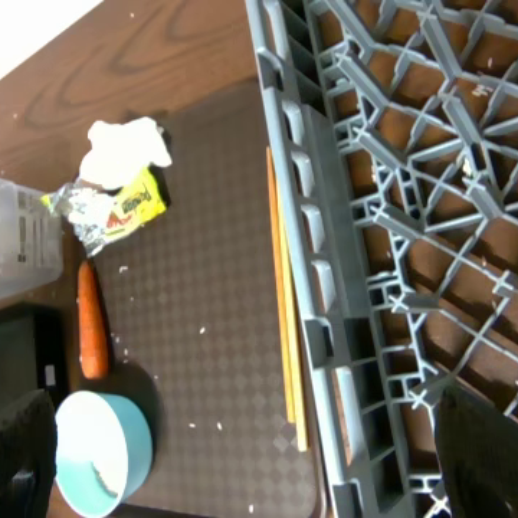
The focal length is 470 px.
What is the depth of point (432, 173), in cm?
33.7
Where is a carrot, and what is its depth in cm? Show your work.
Position in the image: (92, 333)
Edge pixels: (87, 260), (95, 378)
Span in the image = sqrt((95 - 87)^2 + (378 - 260)^2) = 118 px
Actual span: about 13.6 cm
Distance from the camera = focal length * actual span / span in the image = 470 * 13.6 / 118 = 54.2 cm
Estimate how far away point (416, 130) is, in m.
0.340
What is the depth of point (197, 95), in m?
0.490
